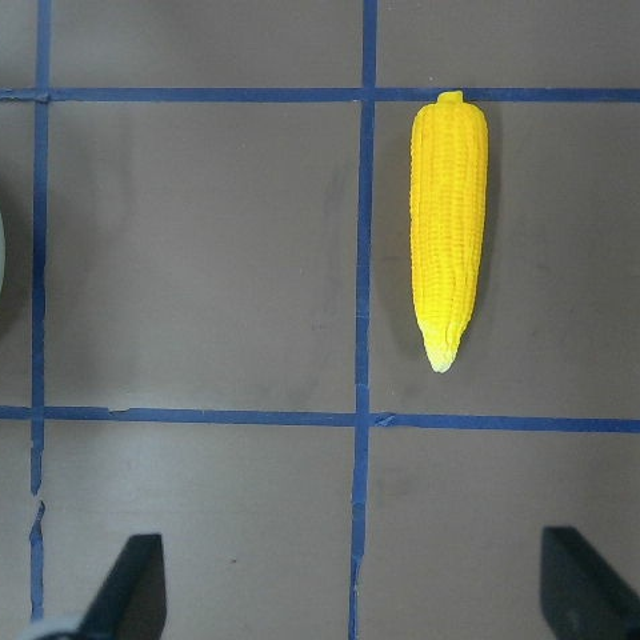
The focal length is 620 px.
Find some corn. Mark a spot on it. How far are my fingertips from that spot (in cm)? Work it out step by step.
Where the fingertips would meet: at (348, 545), depth ~ 16.0 cm
Corn: at (450, 127), depth ~ 40.3 cm
Forward = object depth - fingertip depth = 40.3 - 16.0 = 24.3 cm
Right of the fingertips ~ 8.4 cm
Down from the fingertips ~ -18.5 cm
Straight-line distance = sqrt(forward**2 + right**2 + down**2) = sqrt(24.3**2 + 8.4**2 + (-18.5)**2) = 31.7 cm
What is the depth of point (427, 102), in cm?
44.4
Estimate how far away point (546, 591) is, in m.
0.144
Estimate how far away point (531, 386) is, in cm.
44.8
